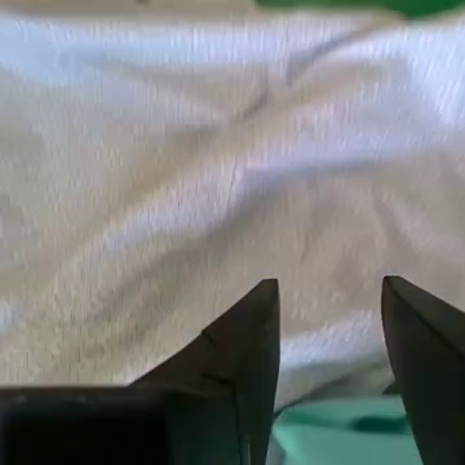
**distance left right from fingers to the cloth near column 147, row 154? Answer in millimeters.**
101 left

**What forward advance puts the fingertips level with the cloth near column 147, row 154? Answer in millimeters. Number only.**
170

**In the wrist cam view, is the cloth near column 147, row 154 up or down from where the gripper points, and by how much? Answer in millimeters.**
10 up

